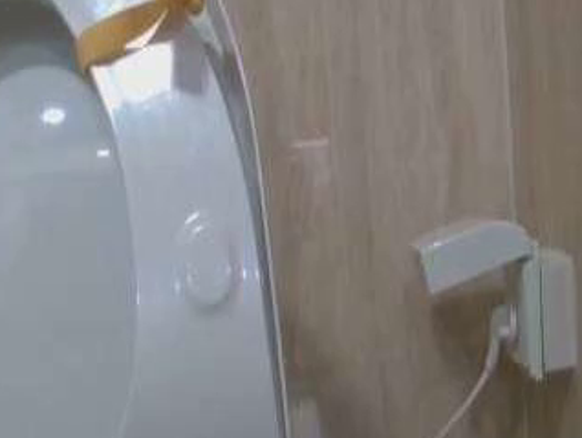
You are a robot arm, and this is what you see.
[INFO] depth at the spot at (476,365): 70 centimeters
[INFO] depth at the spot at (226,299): 37 centimeters
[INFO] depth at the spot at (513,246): 59 centimeters
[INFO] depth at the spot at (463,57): 73 centimeters
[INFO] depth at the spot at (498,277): 67 centimeters
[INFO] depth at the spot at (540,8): 63 centimeters
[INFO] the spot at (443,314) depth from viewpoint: 71 centimeters
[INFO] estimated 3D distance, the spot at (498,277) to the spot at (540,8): 23 centimeters
